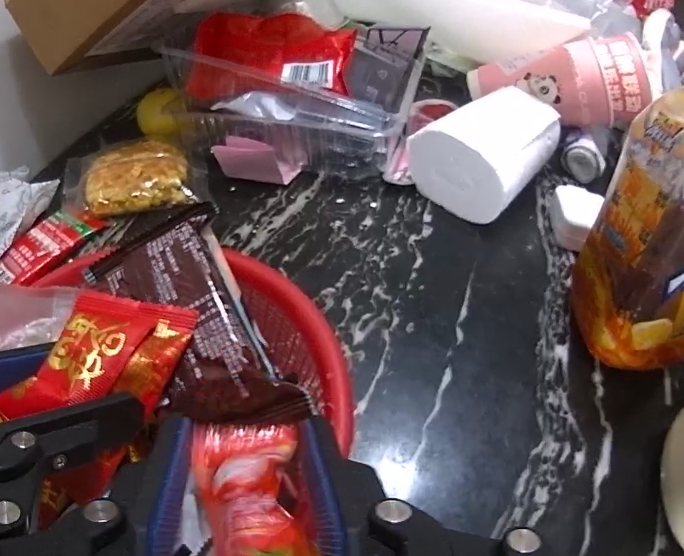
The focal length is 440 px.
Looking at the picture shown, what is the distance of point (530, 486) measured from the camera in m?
0.18

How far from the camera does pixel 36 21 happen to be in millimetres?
241

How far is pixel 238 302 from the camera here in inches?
6.62

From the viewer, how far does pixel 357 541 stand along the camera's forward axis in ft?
0.23

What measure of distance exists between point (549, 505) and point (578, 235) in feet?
0.61

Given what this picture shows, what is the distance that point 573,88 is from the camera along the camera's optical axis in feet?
1.05

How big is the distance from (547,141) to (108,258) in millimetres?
320

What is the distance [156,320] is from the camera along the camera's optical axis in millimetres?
151

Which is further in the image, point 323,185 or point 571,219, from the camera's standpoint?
point 323,185

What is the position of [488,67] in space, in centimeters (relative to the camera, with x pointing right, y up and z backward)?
(14.6, 19.7, -36.7)

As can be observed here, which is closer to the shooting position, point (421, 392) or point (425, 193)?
point (421, 392)

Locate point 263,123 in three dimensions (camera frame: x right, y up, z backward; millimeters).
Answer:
(-55, 118, -316)

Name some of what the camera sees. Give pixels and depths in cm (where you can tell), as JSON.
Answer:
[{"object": "tea bottle", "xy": [677, 225]}, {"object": "orange sachet", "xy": [256, 510], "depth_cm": 12.3}]

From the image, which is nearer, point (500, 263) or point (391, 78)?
point (500, 263)

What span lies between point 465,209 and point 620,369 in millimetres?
150

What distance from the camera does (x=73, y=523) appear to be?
0.196 ft

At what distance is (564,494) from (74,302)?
0.24 m

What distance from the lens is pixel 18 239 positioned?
0.27 metres
